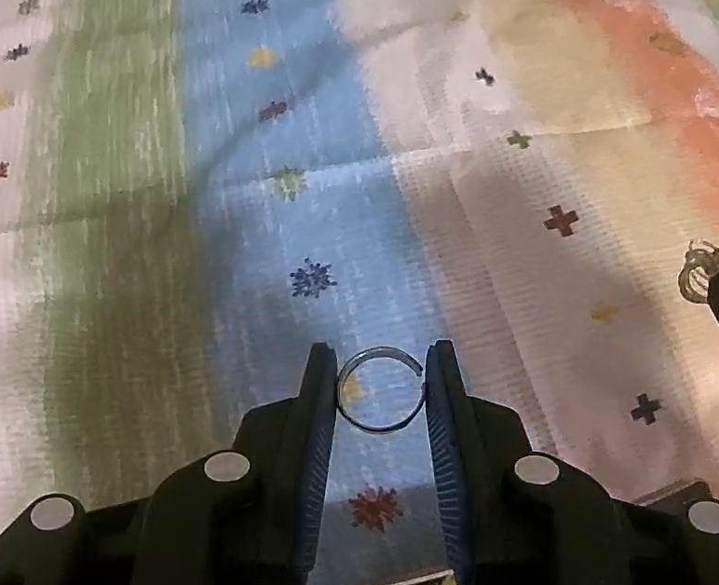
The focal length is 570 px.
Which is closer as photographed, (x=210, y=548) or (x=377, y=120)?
(x=210, y=548)

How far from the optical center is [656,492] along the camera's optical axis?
238mm

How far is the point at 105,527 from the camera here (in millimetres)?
73

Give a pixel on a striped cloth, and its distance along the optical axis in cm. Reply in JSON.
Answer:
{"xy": [277, 93], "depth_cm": 34.3}

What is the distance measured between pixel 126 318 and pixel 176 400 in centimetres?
5.1

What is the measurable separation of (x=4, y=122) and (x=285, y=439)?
34.7 cm

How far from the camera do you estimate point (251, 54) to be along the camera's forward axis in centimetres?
35.9

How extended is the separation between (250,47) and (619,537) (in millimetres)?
374

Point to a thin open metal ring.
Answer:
(378, 393)

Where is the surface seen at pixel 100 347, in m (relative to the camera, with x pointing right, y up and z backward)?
(-0.128, -0.030, -0.262)

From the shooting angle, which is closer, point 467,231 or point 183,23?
point 467,231

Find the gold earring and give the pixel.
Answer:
[698,266]

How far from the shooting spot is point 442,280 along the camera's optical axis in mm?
290

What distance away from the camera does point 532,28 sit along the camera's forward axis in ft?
1.268

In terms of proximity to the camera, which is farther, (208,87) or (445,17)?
(445,17)

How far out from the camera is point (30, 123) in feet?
1.055

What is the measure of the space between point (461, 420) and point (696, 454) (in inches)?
8.87

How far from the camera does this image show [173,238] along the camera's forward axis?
294 millimetres

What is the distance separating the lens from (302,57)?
1.176 ft

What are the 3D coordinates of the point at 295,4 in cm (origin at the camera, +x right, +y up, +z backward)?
(-4.9, 21.2, -38.5)
